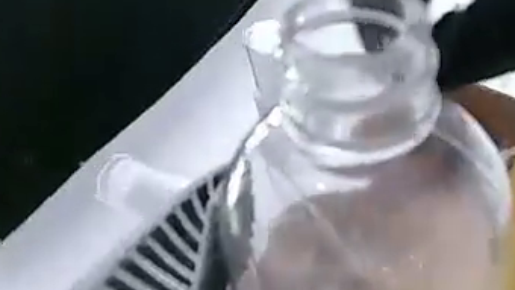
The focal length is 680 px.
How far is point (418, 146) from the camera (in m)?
0.096
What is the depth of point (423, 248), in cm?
9.2
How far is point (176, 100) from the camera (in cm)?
52.3
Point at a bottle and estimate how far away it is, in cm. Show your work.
Location: (365, 204)
Edge pixels: (220, 223), (505, 223)
Apparent size = 505 - 220 = 285 px
Real size: about 4.2 cm
Depth = focal length * real size / apparent size = 680 * 4.2 / 285 = 10.0 cm
